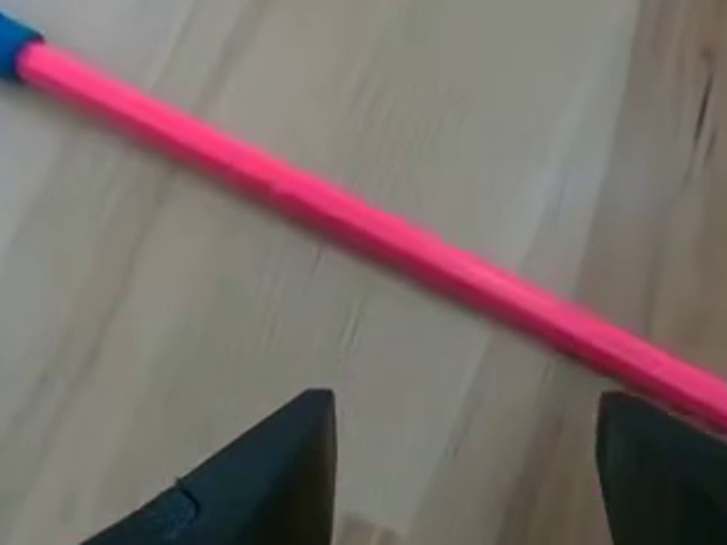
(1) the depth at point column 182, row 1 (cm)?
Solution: 15.2 centimeters
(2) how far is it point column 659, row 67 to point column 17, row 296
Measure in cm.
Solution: 12.8 centimeters
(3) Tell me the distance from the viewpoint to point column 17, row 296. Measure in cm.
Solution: 14.2 centimeters
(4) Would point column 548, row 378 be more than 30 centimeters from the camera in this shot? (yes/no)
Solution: no
